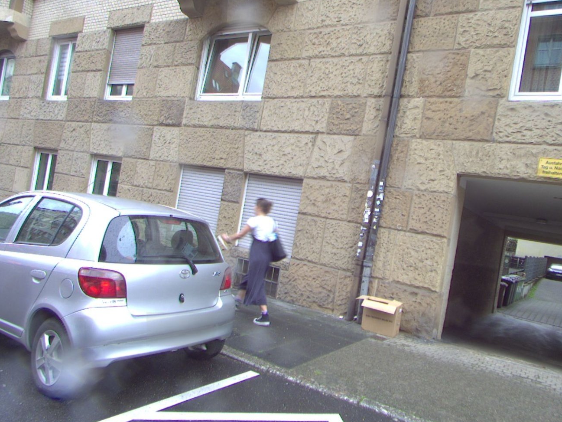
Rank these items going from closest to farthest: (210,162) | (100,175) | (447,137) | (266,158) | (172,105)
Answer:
1. (447,137)
2. (266,158)
3. (210,162)
4. (172,105)
5. (100,175)

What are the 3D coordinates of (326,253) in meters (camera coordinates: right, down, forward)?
(0.77, 0.70, 7.12)

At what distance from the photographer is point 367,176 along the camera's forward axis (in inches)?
268

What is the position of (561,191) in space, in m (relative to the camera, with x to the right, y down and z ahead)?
(4.06, -0.28, 5.81)

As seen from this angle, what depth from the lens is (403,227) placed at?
20.8 feet

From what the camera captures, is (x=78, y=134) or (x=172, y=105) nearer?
(x=172, y=105)

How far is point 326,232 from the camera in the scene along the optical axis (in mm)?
7171

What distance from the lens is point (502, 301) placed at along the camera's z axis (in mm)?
15087

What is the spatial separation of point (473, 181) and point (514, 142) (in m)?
1.01

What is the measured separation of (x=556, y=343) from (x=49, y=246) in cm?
1064

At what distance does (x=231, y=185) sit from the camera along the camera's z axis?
28.1 feet

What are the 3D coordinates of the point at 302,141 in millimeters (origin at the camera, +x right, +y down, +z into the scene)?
(395, -1191, 7636)

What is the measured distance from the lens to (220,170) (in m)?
8.99

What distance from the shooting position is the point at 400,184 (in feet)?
21.2

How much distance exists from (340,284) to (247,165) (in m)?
2.94

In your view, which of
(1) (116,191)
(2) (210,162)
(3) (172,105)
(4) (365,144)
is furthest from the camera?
(1) (116,191)

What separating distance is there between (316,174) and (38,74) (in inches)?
411

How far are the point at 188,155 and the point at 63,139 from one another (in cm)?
502

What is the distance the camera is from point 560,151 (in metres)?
5.21

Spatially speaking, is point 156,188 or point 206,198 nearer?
point 206,198

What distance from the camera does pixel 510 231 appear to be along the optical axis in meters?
13.7

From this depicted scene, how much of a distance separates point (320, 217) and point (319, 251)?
1.82 ft
